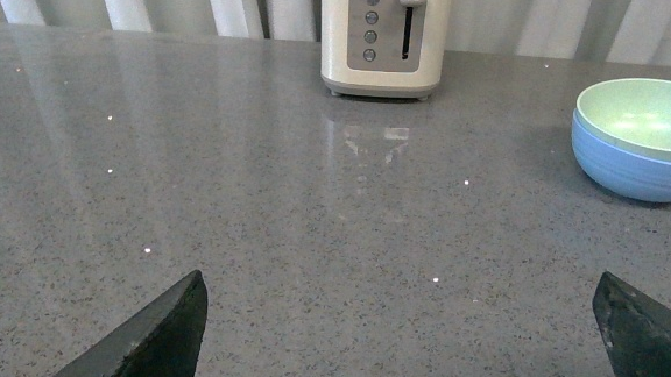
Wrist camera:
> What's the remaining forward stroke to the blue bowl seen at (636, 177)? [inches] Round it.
10
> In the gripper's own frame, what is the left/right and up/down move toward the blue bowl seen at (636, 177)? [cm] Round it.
right by 22 and down by 11
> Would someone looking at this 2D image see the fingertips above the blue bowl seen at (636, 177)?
no
